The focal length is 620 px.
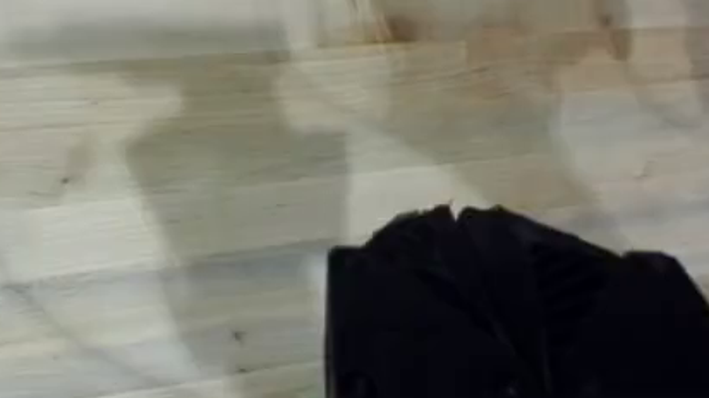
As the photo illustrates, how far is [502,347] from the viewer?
14.2cm

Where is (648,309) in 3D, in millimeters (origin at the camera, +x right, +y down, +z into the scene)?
(68, 26, 152)

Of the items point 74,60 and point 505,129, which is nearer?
point 74,60

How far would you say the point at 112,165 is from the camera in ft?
1.340

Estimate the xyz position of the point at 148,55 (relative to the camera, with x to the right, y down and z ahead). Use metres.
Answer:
(-0.137, -0.095, 0.404)

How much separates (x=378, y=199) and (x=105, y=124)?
0.657 feet

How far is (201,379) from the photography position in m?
0.451

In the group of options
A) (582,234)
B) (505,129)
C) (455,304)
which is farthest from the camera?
(582,234)

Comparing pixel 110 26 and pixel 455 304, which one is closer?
pixel 455 304

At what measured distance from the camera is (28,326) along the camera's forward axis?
41.0 centimetres

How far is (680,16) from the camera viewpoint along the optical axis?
517 millimetres

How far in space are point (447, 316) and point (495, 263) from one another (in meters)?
0.029

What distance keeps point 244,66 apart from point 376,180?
0.419ft

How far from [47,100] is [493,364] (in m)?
0.355

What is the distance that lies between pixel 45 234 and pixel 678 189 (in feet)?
1.633

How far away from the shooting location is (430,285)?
0.162 m

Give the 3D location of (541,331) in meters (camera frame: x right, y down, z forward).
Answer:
(0.043, 0.031, 0.149)

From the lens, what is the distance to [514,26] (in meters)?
0.477

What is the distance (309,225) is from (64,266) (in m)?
0.171

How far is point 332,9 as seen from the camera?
434 millimetres

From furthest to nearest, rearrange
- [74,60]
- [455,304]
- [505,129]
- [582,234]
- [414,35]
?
[582,234]
[505,129]
[414,35]
[74,60]
[455,304]

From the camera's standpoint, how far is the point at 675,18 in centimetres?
51.6

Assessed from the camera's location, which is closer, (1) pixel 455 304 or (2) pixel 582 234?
(1) pixel 455 304
